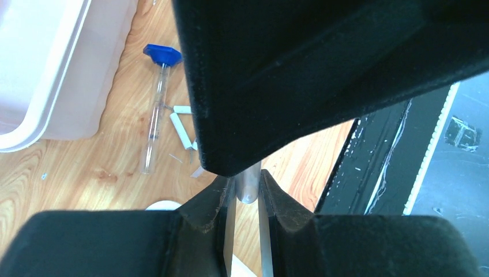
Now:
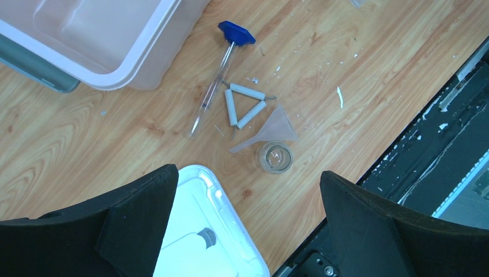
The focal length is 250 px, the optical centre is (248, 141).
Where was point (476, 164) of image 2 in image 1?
[440, 116]
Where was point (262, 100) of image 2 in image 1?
hidden
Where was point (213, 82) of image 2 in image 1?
[154, 110]
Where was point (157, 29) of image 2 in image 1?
[58, 68]
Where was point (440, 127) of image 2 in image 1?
hidden
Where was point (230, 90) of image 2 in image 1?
[175, 114]
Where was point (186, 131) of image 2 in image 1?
[140, 168]
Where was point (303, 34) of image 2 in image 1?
hidden
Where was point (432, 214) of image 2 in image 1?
[416, 180]
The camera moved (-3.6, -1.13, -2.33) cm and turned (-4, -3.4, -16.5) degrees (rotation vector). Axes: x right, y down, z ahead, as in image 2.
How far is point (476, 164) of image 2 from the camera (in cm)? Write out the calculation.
Match in image 1: (440, 116)
Lens distortion: small
With the camera's turn undone = (440, 116) rotated by (4, 3.4, 16.5) degrees = (467, 158)
Parallax in x = 467 − 476 = -9 px, too small to triangulate
Estimated depth ≈ 39.4 cm
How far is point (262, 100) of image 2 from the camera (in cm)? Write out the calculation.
Match in image 1: hidden, so can't triangulate
Estimated depth ≈ 37.4 cm
